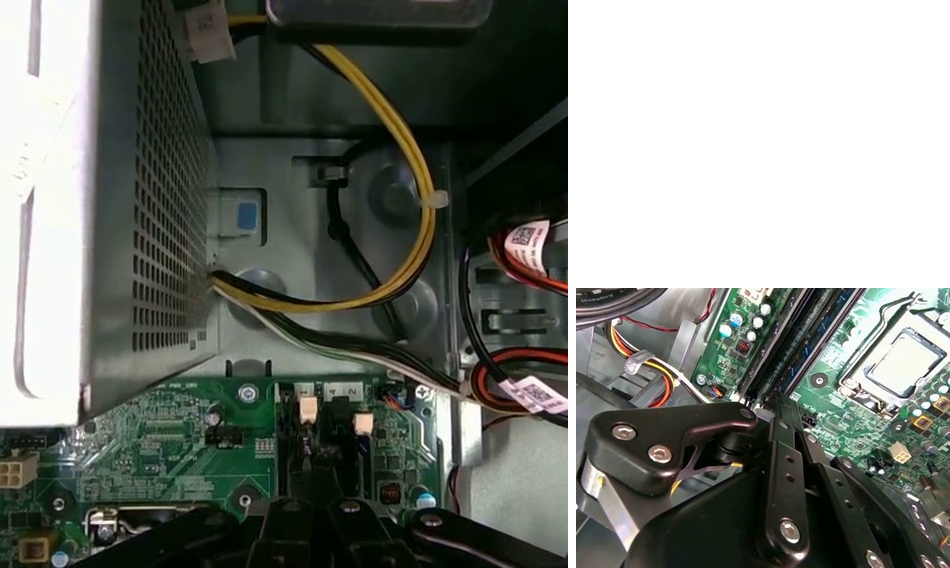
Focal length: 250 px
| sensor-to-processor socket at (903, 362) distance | 16.2 cm |
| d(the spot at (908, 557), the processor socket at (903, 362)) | 12.4 cm |
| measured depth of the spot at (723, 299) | 15.8 cm |
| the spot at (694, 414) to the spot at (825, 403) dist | 11.9 cm |
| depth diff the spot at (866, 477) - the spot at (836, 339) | -4.3 cm |
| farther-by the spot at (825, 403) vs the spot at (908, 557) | 10.8 cm |
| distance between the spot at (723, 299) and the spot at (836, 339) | 7.6 cm |
